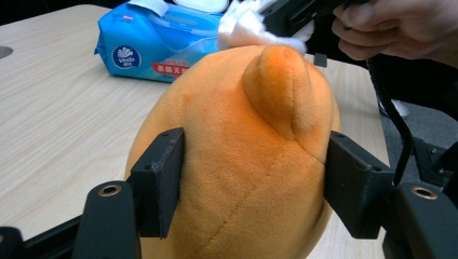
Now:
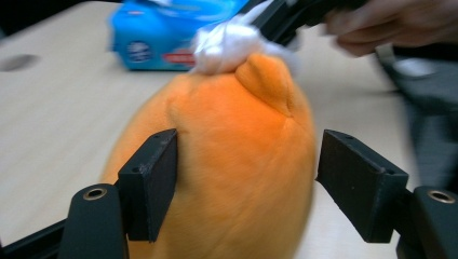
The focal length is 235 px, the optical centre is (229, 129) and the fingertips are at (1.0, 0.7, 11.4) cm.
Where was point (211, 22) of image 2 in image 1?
[202, 36]
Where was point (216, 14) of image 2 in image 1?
[209, 30]
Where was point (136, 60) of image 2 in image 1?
[121, 66]
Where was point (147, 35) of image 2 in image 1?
[137, 41]
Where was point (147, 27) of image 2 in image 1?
[138, 33]
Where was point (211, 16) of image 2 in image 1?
[203, 31]
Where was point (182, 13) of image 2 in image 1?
[174, 24]
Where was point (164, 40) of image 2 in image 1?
[154, 49]
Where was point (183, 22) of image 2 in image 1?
[175, 33]
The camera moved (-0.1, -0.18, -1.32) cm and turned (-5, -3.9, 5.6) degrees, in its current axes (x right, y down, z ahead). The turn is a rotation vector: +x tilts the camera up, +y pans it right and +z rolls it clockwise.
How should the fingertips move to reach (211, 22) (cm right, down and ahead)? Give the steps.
In image 1: (202, 36)
Lens distortion: small
With the camera's turn undone = (202, 36) rotated by (5, 3.9, -5.6) degrees = (207, 15)
Disparity in y = 15 - 22 = -7 px, too small to triangulate
Depth ~ 27.9 cm
Right of the camera ~ -2.1 cm
Down from the camera ~ -12.9 cm
From the fingertips = (right, down, depth) - fingertips = (-2.1, -12.9, 27.9) - (1.0, 0.7, 11.4) = (-3.1, -13.6, 16.5) cm
Between the fingers? no
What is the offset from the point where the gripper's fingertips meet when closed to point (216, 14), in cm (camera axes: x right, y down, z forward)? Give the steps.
In image 1: (209, 30)
Lens distortion: small
With the camera's turn undone = (209, 30) rotated by (5, 3.9, -5.6) degrees = (214, 7)
Disparity in y = 7 - 14 = -7 px, too small to triangulate
Depth ~ 29.2 cm
Right of the camera = (x - centre x) * depth / focal length = (216 - 229) * 29.2 / 235 = -1.6 cm
Down from the camera = (y - centre y) * depth / focal length = (14 - 129) * 29.2 / 235 = -14.3 cm
From the fingertips = (right, down, depth) - fingertips = (-1.6, -14.3, 29.2) - (1.0, 0.7, 11.4) = (-2.6, -15.0, 17.8) cm
Between the fingers? no
